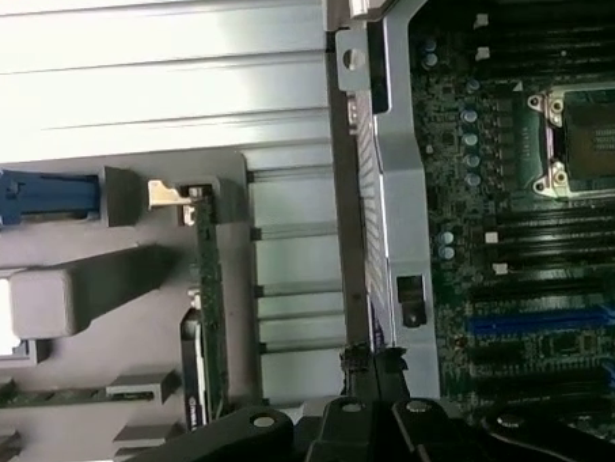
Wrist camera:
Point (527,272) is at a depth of 34.3 cm.
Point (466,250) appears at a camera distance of 34.6 cm.
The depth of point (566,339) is 34.8 cm.
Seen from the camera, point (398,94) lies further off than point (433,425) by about 10.9 cm.
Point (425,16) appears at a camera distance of 33.6 cm.
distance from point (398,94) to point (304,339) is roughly 21.2 cm
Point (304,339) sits 37.5 cm from the camera.
